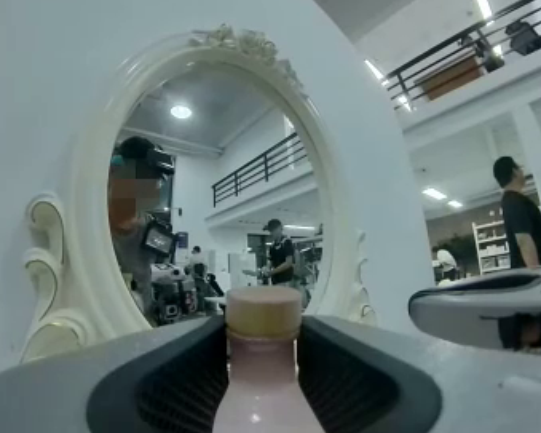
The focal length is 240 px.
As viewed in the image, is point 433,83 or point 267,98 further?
point 433,83

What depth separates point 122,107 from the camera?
0.913ft

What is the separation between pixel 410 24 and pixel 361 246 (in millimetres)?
4886

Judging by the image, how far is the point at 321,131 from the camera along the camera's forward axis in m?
0.559

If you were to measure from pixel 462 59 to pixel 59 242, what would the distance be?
4.101 m

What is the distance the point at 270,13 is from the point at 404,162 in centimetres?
89.5

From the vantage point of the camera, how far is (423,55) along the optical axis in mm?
2794

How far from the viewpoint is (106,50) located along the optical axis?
279 millimetres

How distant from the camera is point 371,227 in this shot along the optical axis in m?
0.636

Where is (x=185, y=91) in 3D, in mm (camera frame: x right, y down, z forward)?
(-150, -222, 382)

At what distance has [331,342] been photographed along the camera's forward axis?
0.084 metres

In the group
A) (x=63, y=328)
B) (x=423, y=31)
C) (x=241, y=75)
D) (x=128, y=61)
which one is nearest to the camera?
(x=63, y=328)

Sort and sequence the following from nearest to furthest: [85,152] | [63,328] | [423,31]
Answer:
[63,328] < [85,152] < [423,31]

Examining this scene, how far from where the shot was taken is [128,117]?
0.958 ft

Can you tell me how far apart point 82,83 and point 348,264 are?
1.936 feet

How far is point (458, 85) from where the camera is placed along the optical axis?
2.406m

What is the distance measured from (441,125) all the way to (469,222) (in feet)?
13.582

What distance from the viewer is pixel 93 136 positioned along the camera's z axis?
25.0cm

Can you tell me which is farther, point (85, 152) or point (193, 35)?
point (193, 35)

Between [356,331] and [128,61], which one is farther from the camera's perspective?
[128,61]

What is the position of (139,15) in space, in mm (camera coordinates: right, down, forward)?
(-239, -368, 322)

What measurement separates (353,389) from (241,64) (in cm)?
55.8

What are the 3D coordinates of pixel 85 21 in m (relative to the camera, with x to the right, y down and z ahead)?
(-0.303, -0.317, 0.259)
